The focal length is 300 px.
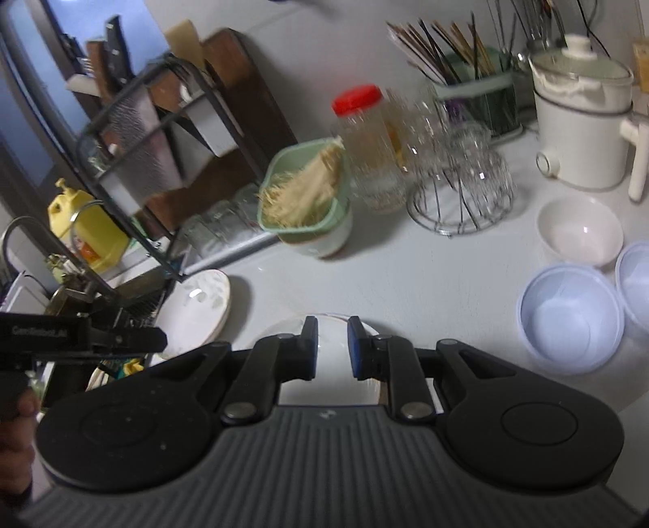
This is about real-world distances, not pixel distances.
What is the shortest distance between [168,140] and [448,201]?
45.6 centimetres

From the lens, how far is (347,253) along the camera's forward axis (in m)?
0.454

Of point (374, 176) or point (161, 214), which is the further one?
point (161, 214)

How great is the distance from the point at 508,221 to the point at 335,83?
391 millimetres

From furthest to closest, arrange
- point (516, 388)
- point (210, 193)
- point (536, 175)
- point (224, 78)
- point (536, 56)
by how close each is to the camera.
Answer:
point (210, 193)
point (224, 78)
point (536, 175)
point (536, 56)
point (516, 388)

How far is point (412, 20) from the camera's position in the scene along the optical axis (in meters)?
0.425

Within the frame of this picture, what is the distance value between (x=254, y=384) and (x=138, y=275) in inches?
33.85

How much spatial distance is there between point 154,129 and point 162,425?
0.463m

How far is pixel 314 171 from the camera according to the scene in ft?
1.180

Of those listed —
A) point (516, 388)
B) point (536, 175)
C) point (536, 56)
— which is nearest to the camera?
point (516, 388)

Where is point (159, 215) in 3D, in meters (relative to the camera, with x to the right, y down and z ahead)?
(-0.376, -0.075, 0.590)

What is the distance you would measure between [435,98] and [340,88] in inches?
7.18

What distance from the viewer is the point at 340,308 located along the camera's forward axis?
1.266 feet

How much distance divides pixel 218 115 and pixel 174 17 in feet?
0.902

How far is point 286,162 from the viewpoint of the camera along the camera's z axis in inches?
17.69

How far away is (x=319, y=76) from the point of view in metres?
0.500

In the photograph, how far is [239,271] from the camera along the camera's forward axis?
1.762 feet

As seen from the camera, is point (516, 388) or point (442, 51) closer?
point (516, 388)

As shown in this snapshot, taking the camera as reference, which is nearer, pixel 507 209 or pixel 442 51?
pixel 507 209

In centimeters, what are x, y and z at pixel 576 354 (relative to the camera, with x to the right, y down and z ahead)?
(24.8, 10.6, 20.9)

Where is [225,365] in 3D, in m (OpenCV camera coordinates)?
(-0.030, 0.034, 0.080)

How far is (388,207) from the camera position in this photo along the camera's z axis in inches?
18.67

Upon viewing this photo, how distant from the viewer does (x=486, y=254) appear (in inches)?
13.57
